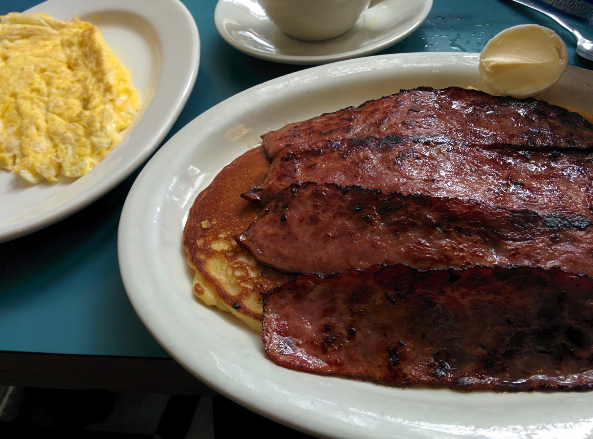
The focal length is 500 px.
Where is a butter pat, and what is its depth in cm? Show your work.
Location: (523, 60)
Edges: (480, 72), (566, 50)
Size in the image = √((566 − 480)² + (72 − 50)²) = 89 px
Physical size ≈ 4.9 cm
Depth = focal length × physical size / size in the image = 500 × 4.9 / 89 = 27.5 cm
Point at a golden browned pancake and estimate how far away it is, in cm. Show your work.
Location: (221, 248)
Edges: (229, 164), (231, 312)
Size in the image = √((231 − 229)² + (312 − 164)²) = 148 px
Physical size ≈ 7.4 cm
Depth = focal length × physical size / size in the image = 500 × 7.4 / 148 = 25.0 cm
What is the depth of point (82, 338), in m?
0.242
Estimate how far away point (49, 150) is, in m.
0.319
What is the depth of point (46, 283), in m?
0.268
